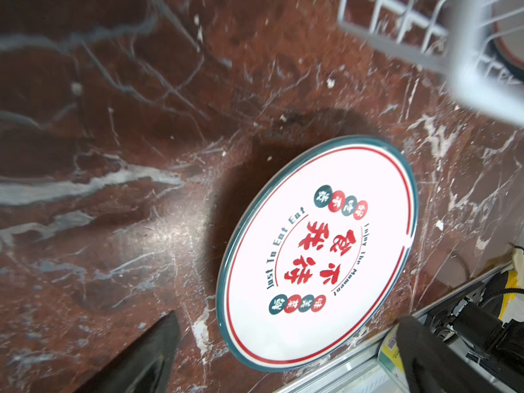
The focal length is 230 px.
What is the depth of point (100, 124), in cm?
10.5
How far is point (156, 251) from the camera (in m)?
0.14
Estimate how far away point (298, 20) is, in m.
0.13
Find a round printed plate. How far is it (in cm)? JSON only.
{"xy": [316, 255], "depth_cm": 19.6}
